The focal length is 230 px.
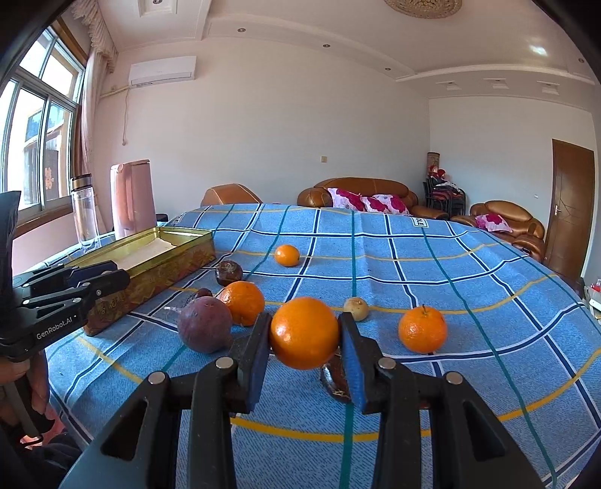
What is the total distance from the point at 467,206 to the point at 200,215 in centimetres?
425.0

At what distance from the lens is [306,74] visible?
2.35 metres

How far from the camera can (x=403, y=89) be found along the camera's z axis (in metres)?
3.05

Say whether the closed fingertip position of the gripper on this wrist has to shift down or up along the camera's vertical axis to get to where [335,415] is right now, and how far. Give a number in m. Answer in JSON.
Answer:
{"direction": "down", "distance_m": 0.070}

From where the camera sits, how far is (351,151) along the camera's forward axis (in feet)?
9.90

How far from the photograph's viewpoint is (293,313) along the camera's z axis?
0.10 m

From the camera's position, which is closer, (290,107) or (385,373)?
(385,373)

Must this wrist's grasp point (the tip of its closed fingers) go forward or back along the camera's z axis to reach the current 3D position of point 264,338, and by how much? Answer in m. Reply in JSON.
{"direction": "back", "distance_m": 0.030}

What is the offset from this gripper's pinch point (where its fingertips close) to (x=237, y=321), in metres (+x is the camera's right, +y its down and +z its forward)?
(-0.065, 0.024, 0.084)

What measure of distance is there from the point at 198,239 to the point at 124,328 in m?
0.20

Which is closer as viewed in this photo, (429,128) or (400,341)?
(400,341)

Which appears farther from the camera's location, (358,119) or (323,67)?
(358,119)

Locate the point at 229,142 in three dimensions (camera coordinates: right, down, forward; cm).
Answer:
(-84.0, -133.0, 230.3)

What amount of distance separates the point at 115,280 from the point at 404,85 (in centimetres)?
473.5

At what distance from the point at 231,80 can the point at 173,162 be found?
118.7 cm

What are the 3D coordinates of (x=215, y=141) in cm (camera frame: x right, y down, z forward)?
(-98.6, -131.7, 223.1)

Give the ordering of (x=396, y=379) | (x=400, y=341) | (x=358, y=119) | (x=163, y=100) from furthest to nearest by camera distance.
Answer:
(x=358, y=119) > (x=163, y=100) > (x=400, y=341) > (x=396, y=379)

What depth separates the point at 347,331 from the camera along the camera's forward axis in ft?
0.33

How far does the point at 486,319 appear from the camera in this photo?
205 mm

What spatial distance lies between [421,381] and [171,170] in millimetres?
2730

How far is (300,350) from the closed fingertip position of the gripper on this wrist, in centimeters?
3.3

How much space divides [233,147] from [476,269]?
104.41 inches

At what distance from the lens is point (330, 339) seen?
0.332 feet

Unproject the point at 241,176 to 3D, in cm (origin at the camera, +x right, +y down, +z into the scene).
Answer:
(-72.2, -95.5, 250.8)

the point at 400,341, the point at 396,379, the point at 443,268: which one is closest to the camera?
the point at 396,379

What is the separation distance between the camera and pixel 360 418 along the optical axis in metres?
0.12

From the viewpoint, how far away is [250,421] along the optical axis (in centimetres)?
12.3
